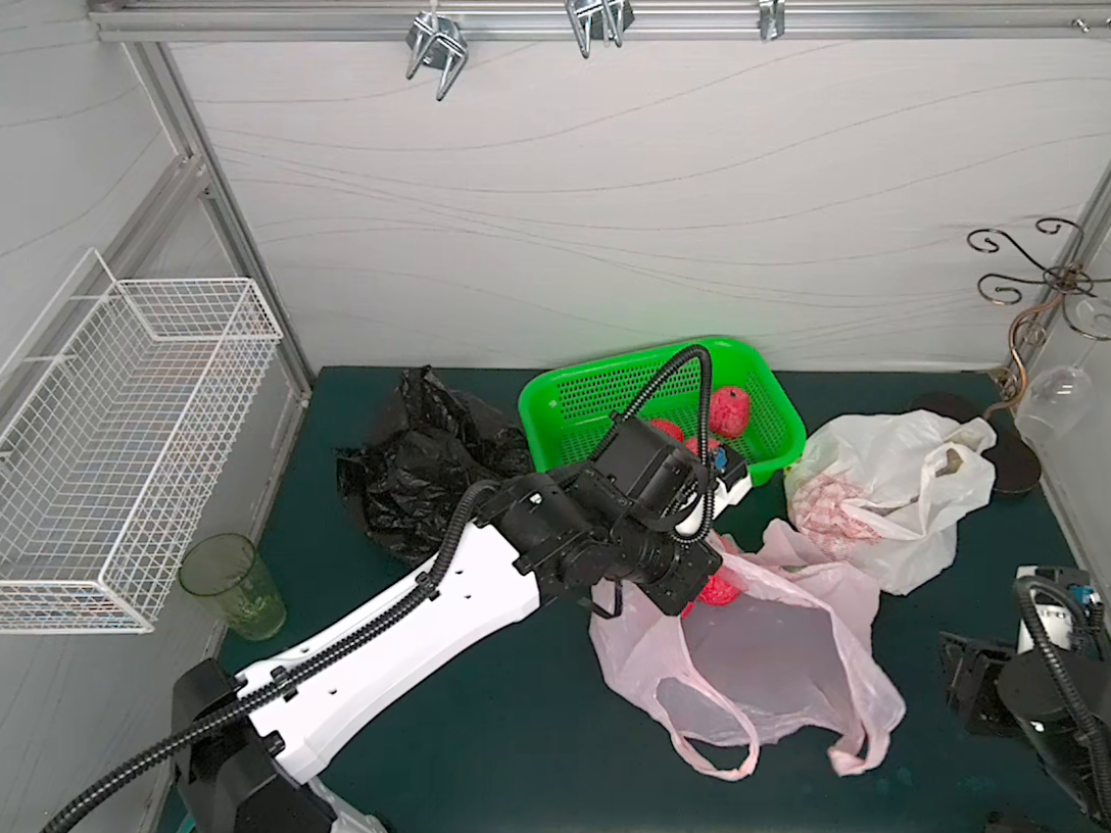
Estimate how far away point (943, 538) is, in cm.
99.5
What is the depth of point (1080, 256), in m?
1.08
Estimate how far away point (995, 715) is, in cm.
59.4
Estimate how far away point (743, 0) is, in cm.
83.1
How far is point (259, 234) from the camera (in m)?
1.06
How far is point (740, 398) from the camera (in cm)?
113.7
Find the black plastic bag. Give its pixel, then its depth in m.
(411, 478), 0.977 m
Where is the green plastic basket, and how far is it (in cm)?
(573, 408), 115.8 cm
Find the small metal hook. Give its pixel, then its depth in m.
(772, 20), 0.803 m
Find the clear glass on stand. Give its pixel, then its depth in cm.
(1060, 394), 89.6 cm
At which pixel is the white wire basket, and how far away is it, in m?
(59, 489), 0.694 m
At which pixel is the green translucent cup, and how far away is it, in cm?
(224, 566), 85.5 cm
